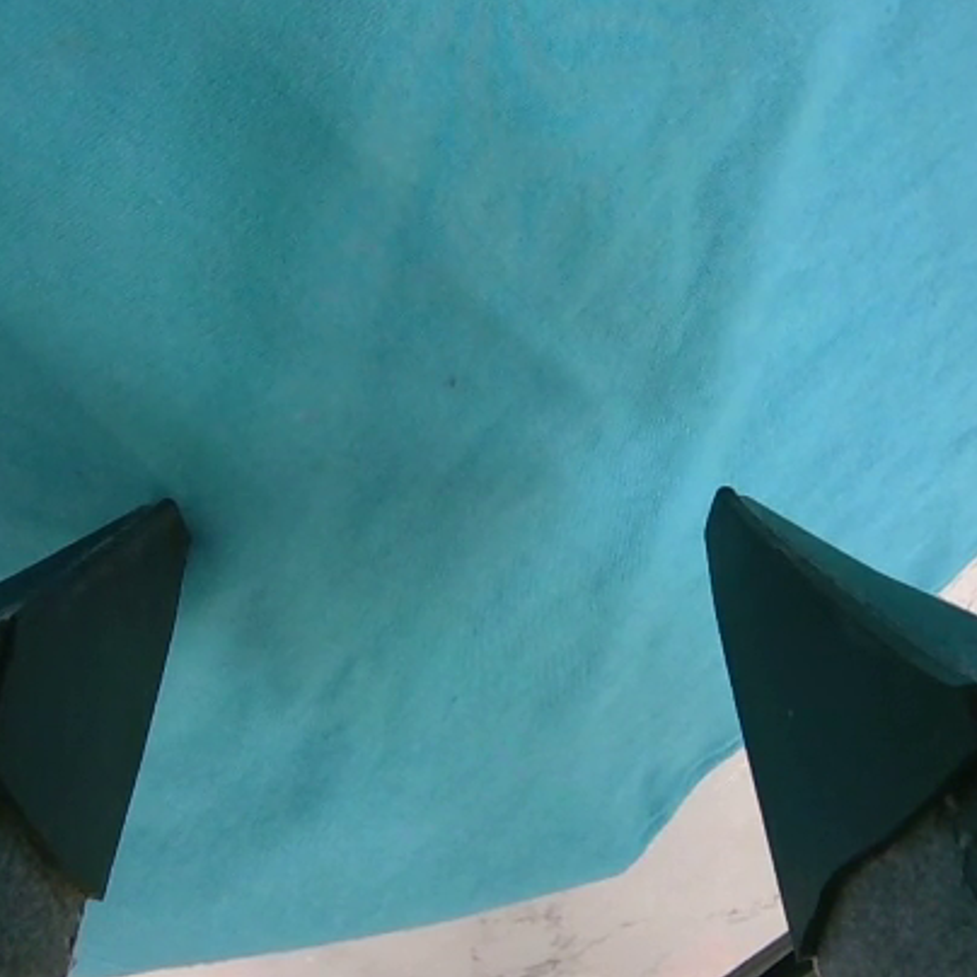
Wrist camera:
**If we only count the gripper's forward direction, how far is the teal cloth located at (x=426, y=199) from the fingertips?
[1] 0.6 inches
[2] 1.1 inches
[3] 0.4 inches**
2

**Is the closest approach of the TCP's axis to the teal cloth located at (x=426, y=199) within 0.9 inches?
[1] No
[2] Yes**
1

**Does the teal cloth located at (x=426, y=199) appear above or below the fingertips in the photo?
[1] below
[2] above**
2

